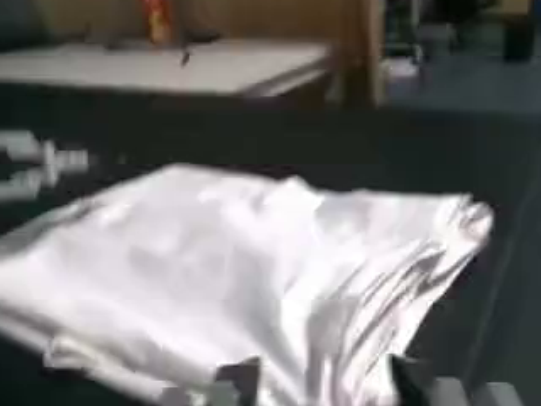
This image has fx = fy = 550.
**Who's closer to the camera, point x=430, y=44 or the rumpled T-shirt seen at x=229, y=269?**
rumpled T-shirt seen at x=229, y=269

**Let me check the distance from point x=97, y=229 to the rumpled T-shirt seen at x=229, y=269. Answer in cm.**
12.4

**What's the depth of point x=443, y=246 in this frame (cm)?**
34.9

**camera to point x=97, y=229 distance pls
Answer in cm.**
40.8

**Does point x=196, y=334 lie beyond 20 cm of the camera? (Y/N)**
Y

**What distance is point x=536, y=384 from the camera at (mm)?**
246

